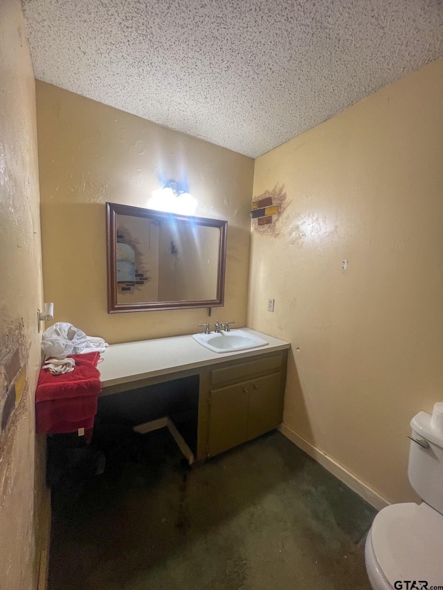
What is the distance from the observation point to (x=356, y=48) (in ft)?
3.52

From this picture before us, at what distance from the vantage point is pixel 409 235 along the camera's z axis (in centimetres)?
122

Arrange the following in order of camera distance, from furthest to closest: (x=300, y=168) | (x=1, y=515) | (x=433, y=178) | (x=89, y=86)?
(x=300, y=168) → (x=89, y=86) → (x=433, y=178) → (x=1, y=515)

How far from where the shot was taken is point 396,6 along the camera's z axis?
896 millimetres

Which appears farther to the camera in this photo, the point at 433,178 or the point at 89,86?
the point at 89,86

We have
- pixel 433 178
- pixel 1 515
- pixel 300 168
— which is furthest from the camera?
pixel 300 168

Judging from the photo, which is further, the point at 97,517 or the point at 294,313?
the point at 294,313

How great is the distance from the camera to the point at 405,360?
49.1 inches

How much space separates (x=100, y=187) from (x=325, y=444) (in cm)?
231

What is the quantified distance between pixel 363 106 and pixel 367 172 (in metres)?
0.39

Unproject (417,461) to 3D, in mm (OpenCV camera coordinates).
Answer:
(891, 757, 1087)

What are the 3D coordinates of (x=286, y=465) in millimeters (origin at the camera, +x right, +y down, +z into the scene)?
(451, 1186, 1662)

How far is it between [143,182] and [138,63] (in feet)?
2.05

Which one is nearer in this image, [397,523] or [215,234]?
[397,523]

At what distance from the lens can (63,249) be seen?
4.92 ft

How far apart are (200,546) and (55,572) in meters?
0.63

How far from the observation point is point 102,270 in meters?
1.62

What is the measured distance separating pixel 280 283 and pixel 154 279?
39.3 inches

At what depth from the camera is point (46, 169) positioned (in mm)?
1408

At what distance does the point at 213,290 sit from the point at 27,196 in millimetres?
1362

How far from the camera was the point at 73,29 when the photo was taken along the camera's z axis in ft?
3.42

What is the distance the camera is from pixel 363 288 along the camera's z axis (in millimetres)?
1418

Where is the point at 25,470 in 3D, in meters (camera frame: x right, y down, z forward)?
(-0.60, 0.54, 0.73)
